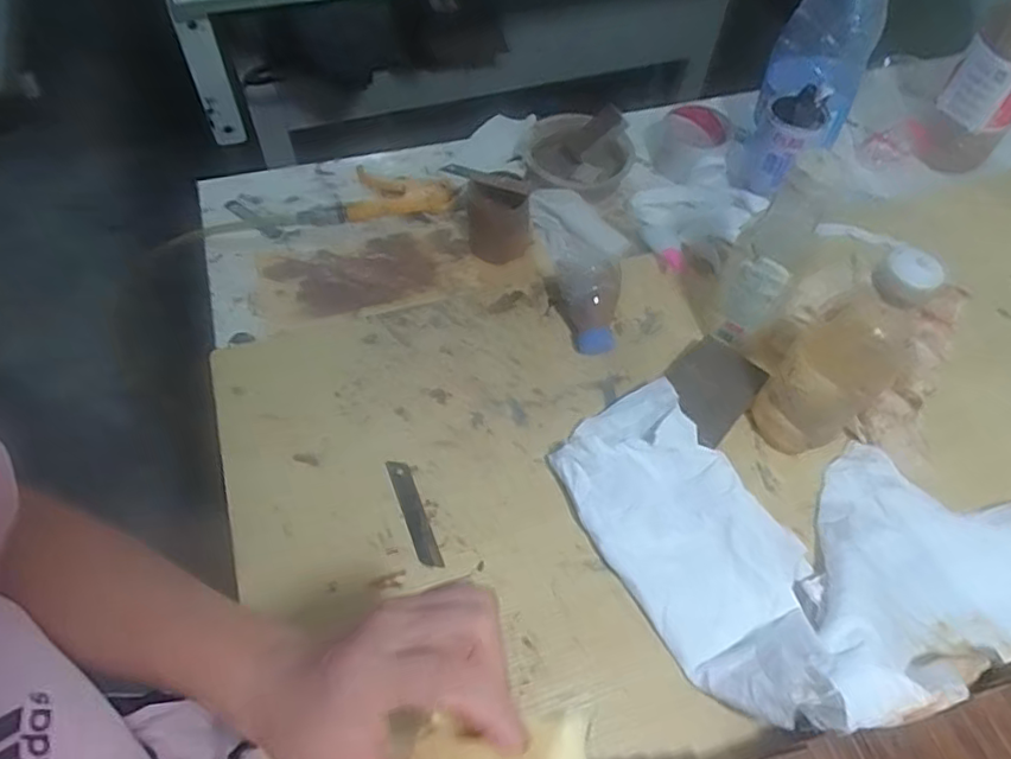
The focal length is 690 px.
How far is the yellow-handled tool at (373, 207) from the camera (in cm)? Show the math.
Edges: (297, 214), (457, 196)
Actual size across the view ~ 17.7 cm
Size in the image = sqrt((457 - 297)**2 + (214 - 196)**2) = 161 px
Distance = focal length * actual size / size in the image = 690 * 17.7 / 161 = 75.9 cm
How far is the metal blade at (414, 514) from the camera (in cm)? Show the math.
Edges: (395, 461), (433, 567)
Actual size across the view ~ 9.2 cm
Size in the image = sqrt((433 - 395)**2 + (567 - 461)**2) = 113 px
Distance = focal length * actual size / size in the image = 690 * 9.2 / 113 = 56.2 cm
